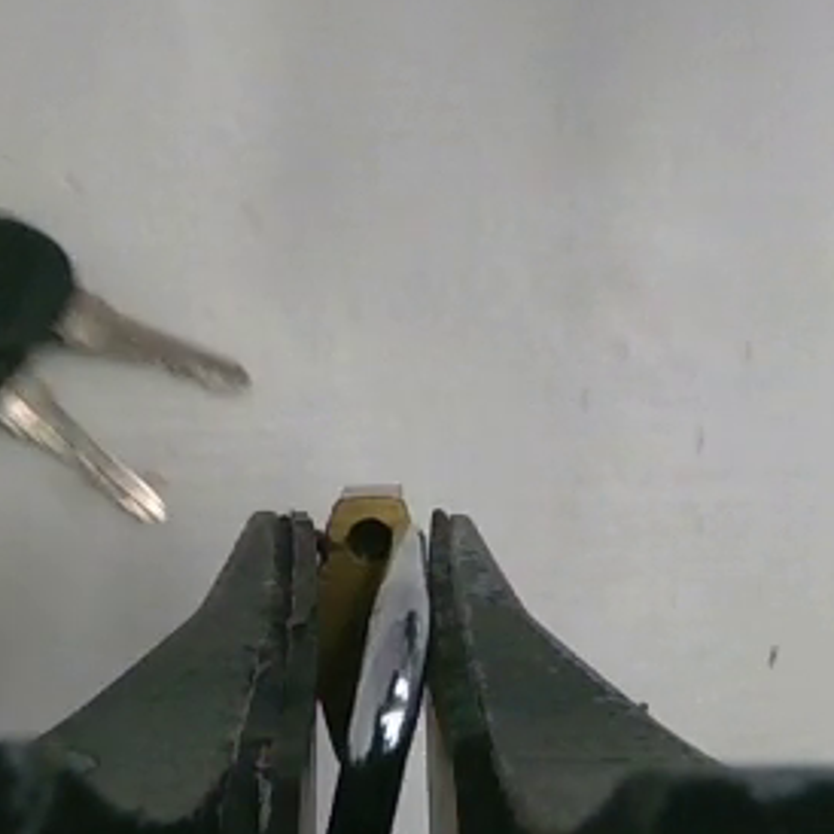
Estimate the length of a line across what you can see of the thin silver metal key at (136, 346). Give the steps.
Actual size ≈ 3.5 cm
Edges: (61, 310), (231, 392)
Size in pixels = √((231 - 61)² + (392 - 310)²) = 189 px
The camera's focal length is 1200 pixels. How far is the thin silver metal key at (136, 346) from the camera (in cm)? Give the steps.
Distance = focal length × actual size / size in pixels = 1200 × 3.5 / 189 = 22.2 cm
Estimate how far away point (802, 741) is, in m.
0.24
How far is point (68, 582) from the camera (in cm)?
21.9
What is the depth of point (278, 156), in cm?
23.2
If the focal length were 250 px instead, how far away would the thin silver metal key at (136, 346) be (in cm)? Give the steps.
Distance = focal length × actual size / size in pixels = 250 × 3.5 / 189 = 4.6 cm
